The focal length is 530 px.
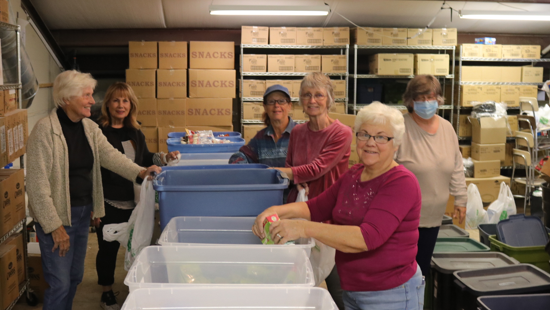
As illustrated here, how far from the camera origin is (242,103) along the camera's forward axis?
21.2 feet

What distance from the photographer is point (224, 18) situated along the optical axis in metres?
6.46

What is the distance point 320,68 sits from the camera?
6.44 m

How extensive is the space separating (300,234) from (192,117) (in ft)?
16.1

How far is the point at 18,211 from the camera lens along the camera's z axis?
338 cm

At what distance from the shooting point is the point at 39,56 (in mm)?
6191

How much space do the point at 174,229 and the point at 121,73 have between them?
586 cm

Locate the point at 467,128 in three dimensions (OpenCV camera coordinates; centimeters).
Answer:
(248, -34, 685)

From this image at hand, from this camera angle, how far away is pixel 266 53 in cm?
696

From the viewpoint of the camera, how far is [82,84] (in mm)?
2431

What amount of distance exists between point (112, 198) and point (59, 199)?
77 centimetres

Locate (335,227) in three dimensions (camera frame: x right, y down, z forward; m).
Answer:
(0.18, 0.22, 1.60)

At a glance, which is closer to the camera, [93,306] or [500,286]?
[500,286]

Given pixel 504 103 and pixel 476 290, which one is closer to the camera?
pixel 476 290

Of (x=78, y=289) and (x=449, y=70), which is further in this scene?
(x=449, y=70)

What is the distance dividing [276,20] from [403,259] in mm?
5288

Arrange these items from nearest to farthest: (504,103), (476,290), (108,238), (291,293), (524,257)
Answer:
1. (291,293)
2. (108,238)
3. (476,290)
4. (524,257)
5. (504,103)

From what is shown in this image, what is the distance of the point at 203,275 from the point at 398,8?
5.33 meters

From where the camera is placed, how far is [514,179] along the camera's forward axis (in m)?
6.65

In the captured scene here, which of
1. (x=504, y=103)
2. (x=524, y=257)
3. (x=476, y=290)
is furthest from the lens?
(x=504, y=103)

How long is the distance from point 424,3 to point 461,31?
1.33m

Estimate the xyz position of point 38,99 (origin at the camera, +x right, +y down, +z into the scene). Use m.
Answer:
(-2.70, -0.63, 6.08)

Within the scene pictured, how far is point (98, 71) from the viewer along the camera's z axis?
23.6 ft
